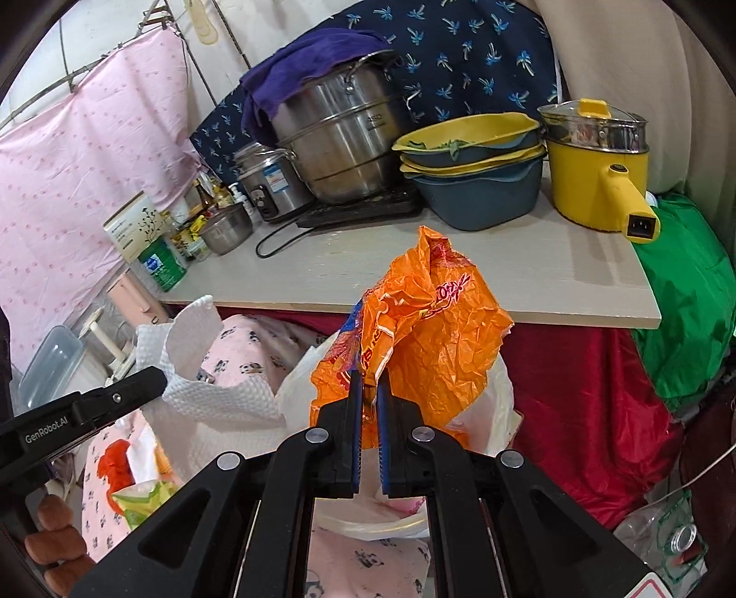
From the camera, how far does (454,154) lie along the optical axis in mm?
286

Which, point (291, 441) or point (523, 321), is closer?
point (291, 441)

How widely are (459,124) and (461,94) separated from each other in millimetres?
287

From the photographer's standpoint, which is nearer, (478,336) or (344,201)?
(478,336)

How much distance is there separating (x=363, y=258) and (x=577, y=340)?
36.6 cm

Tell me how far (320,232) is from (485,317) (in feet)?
1.771

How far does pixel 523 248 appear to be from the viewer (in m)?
0.328

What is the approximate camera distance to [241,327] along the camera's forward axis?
50.0cm

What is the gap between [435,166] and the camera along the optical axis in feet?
1.076

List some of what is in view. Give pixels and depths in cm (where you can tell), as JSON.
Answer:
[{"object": "green bag", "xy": [690, 313]}, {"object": "crumpled orange snack bag", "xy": [428, 322], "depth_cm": 12.4}, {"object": "red curtain", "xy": [575, 391], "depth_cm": 38.4}]

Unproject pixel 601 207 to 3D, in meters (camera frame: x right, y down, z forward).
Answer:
(0.305, -0.134, 0.265)

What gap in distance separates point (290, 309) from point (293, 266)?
4.80 inches

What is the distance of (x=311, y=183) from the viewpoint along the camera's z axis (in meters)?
0.547

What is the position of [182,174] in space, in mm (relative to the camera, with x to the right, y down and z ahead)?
(-884, -636, 1023)

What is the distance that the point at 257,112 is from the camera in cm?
42.4

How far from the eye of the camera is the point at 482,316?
122 millimetres

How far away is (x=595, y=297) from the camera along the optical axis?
0.230m
